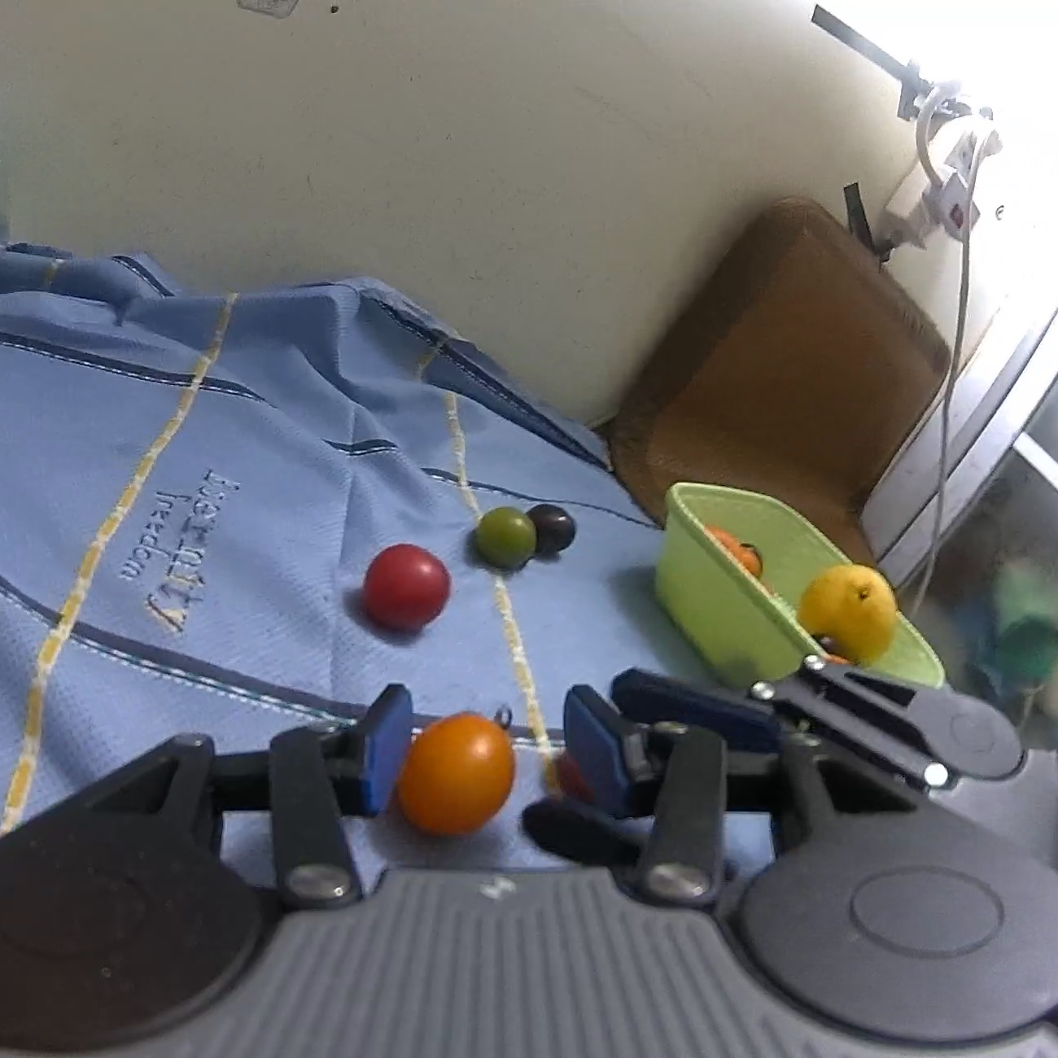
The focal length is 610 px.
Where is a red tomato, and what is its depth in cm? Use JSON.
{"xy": [408, 582], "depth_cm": 19.5}
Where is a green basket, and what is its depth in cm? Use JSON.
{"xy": [747, 633], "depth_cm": 25.0}
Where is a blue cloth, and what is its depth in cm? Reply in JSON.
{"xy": [321, 442], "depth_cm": 27.0}
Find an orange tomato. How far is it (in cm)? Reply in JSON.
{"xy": [457, 773], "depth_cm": 13.4}
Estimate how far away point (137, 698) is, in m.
0.136
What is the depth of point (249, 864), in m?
0.119
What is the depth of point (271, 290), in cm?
30.2
